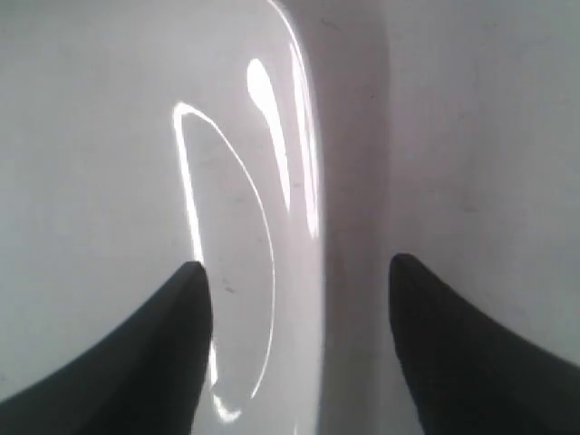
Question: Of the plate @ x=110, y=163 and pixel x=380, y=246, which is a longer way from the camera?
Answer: the plate @ x=110, y=163

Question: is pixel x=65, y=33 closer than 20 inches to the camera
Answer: yes

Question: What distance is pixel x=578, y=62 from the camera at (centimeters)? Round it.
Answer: around 14 centimeters

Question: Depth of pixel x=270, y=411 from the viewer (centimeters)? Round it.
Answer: around 17 centimeters

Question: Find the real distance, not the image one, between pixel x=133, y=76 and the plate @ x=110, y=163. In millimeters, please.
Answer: around 40 millimeters

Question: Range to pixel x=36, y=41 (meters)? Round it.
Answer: around 0.22 meters

